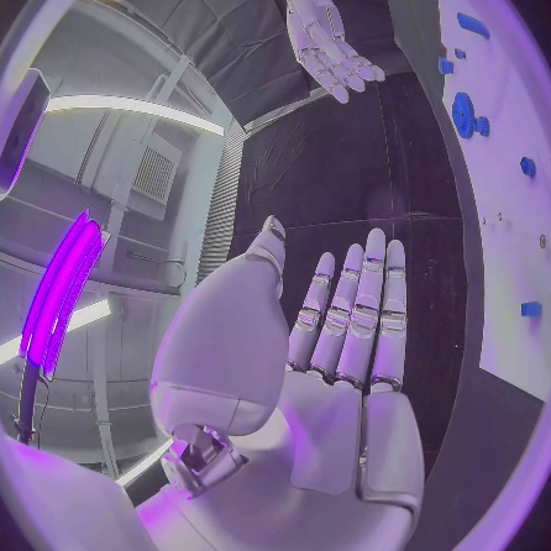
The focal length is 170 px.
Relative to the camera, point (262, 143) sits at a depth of 113.5cm.
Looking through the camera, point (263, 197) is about 105.6cm away.
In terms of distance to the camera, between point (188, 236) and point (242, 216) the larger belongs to point (188, 236).
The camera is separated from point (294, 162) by 93.5cm.
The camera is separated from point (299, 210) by 87.9cm.
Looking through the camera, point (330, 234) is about 76.3cm away.
